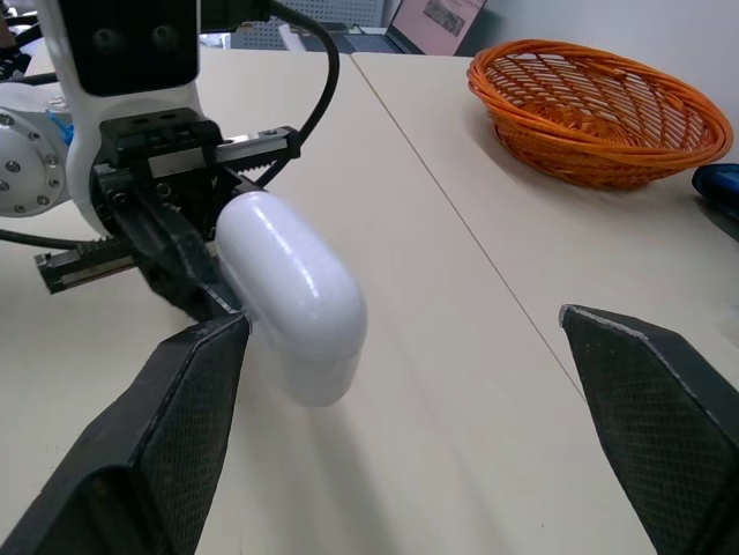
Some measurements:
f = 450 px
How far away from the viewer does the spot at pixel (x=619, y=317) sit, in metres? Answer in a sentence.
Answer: From where the picture was taken, the spot at pixel (x=619, y=317) is about 0.087 metres away.
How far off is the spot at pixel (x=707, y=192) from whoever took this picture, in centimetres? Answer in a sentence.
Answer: The camera is separated from the spot at pixel (x=707, y=192) by 46.9 centimetres.
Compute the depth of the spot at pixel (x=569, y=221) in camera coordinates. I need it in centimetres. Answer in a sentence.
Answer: The spot at pixel (x=569, y=221) is at a depth of 42.1 centimetres.
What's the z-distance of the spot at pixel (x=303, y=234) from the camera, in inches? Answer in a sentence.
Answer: In camera coordinates, the spot at pixel (x=303, y=234) has a depth of 4.9 inches.
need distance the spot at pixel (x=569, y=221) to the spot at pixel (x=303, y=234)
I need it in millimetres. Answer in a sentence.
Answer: The Euclidean distance from the spot at pixel (x=569, y=221) to the spot at pixel (x=303, y=234) measures 365 millimetres.
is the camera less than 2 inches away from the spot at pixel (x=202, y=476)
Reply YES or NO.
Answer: NO
